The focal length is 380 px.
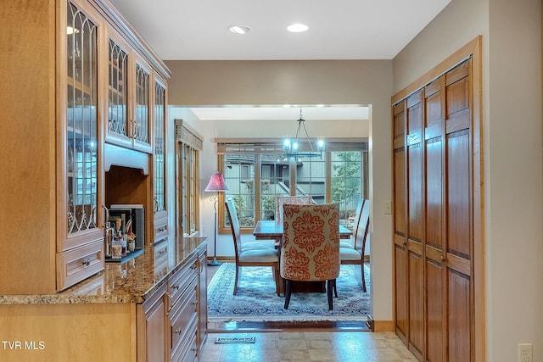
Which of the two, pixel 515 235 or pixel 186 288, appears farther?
pixel 186 288

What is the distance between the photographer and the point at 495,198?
1.88 meters

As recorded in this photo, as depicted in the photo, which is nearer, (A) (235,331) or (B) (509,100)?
(B) (509,100)

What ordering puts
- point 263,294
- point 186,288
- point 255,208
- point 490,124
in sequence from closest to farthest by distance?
point 490,124 → point 186,288 → point 263,294 → point 255,208

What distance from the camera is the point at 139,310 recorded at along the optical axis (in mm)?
1507

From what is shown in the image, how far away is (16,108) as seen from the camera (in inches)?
58.6

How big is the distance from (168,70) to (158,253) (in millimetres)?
1489

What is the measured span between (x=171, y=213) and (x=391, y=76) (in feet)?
8.56

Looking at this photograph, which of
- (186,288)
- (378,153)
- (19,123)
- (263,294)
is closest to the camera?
(19,123)

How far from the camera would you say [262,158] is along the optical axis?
6680 millimetres

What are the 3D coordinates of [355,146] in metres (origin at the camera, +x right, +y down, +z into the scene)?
(1.45, -0.60, 6.58)

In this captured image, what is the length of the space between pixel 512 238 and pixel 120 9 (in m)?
2.59

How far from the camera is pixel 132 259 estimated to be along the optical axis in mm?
2174

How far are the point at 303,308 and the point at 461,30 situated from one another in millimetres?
2969

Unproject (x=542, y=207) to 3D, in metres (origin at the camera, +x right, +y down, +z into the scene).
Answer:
(1.34, 0.13, 1.89)

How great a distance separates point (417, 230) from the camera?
9.17ft

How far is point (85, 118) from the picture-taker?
1.71 meters

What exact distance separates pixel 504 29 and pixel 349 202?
493cm

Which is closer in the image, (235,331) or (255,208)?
(235,331)

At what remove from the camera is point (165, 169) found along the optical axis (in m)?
2.99

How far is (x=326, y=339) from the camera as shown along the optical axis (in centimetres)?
323

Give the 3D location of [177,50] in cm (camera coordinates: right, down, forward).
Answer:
(-77, -107, 311)

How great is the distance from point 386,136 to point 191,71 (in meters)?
1.82
